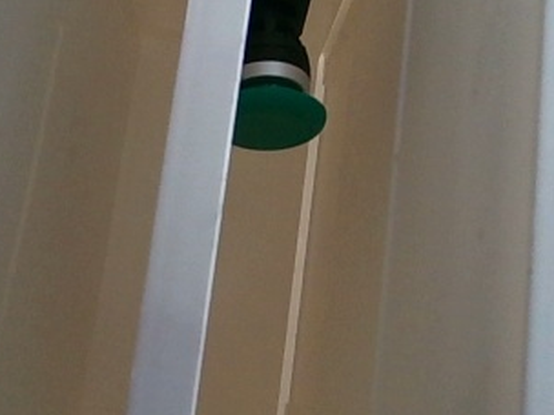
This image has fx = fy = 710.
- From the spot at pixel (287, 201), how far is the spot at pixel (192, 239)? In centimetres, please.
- It's about 32.9 centimetres.
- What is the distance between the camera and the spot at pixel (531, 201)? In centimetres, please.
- Around 13.4 centimetres.
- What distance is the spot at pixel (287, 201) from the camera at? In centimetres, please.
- The camera is 45.2 centimetres from the spot at pixel (287, 201).
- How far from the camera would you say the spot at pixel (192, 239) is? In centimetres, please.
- It's about 12.3 centimetres away.
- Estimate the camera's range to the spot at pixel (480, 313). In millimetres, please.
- The depth is 151 millimetres.
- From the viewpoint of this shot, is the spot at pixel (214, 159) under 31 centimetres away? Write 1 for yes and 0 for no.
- 1
